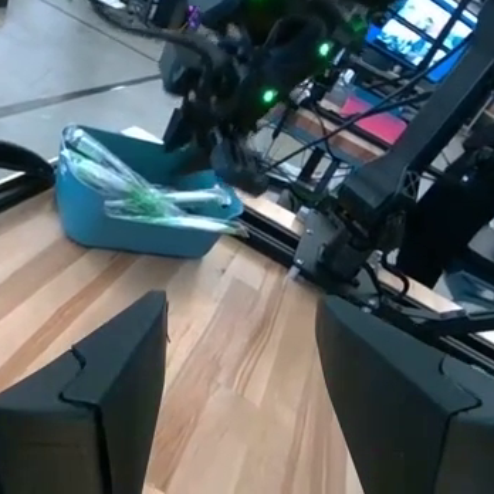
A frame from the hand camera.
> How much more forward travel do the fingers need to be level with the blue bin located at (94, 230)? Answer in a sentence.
The blue bin located at (94, 230) lies ahead of the gripper tips, along the gripper axis, by 34.8 centimeters.
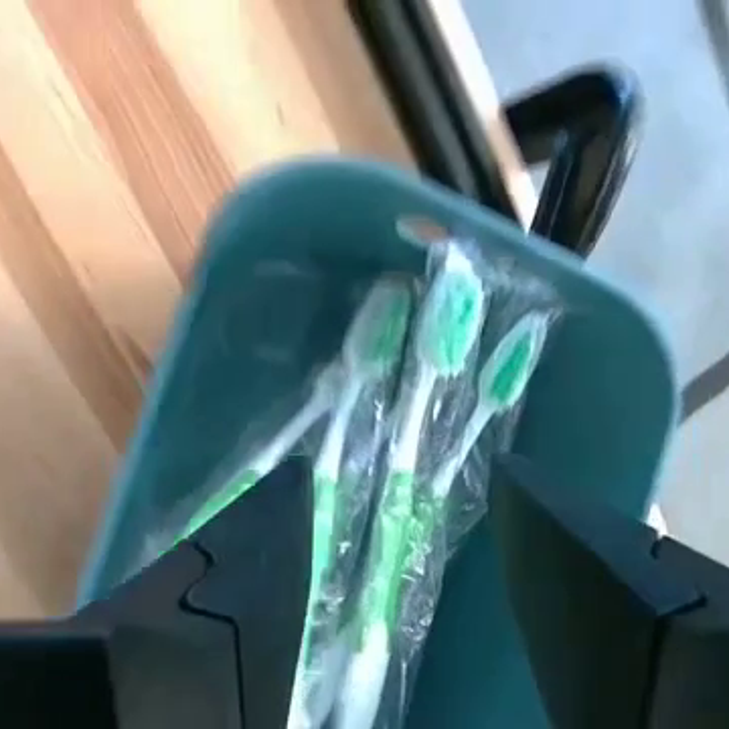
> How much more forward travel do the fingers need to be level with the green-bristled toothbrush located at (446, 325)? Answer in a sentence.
The green-bristled toothbrush located at (446, 325) lies ahead of the gripper tips, along the gripper axis, by 7.7 centimeters.
